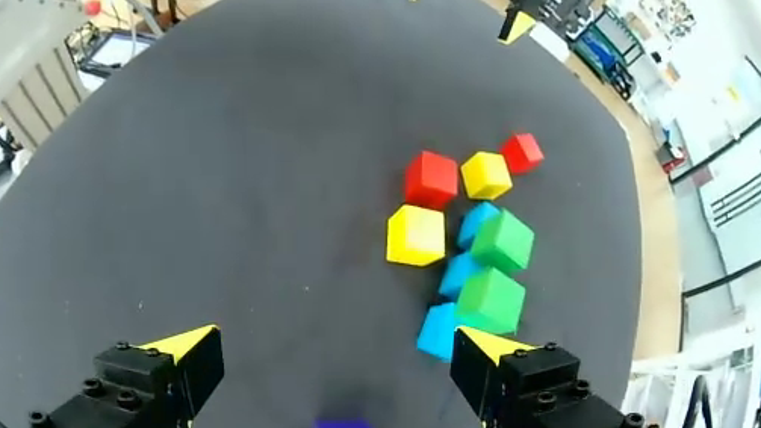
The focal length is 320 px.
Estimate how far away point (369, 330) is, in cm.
19.8
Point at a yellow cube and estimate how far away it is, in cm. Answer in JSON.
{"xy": [484, 173], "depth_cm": 24.1}
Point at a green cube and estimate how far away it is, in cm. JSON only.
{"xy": [492, 297], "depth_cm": 16.4}
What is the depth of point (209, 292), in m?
0.179
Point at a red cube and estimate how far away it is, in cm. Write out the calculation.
Location: (431, 176)
Edge pixels: (406, 180), (457, 180)
Size in the image = 457 − 406 = 51 px
Real size ≈ 3.8 cm
Depth = focal length × real size ÷ size in the image = 320 × 3.8 ÷ 51 = 23.8 cm
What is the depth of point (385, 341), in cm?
19.8
